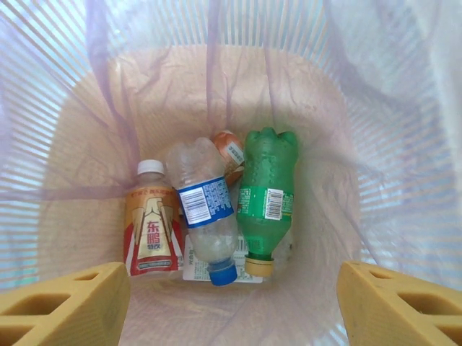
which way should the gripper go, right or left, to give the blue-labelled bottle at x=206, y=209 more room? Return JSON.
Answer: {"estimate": "right"}
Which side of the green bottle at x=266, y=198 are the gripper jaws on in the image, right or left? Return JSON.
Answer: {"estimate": "left"}
